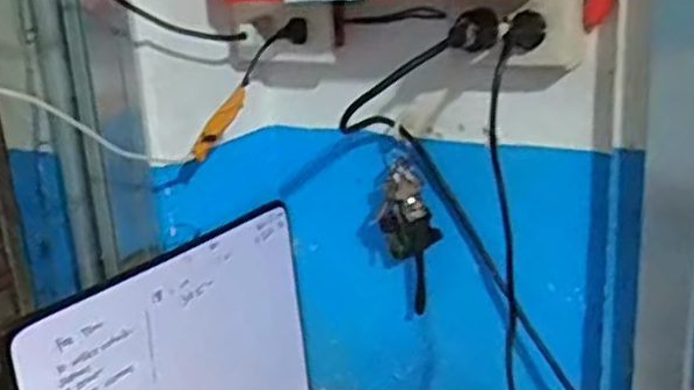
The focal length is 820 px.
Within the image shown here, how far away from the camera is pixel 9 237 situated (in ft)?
3.270

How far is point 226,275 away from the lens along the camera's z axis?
0.910 metres

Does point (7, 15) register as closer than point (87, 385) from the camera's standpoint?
No

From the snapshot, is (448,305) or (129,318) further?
(448,305)

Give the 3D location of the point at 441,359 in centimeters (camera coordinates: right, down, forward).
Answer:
(11.3, 19.6, 96.8)

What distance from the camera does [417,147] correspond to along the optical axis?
880mm

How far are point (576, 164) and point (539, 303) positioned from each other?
16.2 centimetres

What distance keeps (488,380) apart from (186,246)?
14.86 inches

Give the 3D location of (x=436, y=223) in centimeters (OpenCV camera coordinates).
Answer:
(9.7, 3.1, 88.1)

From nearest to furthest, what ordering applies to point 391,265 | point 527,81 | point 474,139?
point 527,81 < point 474,139 < point 391,265

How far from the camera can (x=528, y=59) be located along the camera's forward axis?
2.489 ft

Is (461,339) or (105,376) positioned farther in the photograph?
(461,339)

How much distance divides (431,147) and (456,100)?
58 millimetres

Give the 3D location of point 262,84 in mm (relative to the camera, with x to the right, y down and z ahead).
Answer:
(-98, -128, 959)

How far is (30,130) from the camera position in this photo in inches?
35.80

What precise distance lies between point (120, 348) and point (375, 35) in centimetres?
41.2

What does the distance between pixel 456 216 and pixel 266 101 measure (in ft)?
0.868

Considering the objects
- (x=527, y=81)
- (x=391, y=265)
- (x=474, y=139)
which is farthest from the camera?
(x=391, y=265)

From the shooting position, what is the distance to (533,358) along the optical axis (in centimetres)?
88.6

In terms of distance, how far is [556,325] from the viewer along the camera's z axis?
33.69 inches

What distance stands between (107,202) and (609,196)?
48.4 centimetres

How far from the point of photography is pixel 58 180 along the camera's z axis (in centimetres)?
90.7

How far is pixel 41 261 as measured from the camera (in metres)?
0.974
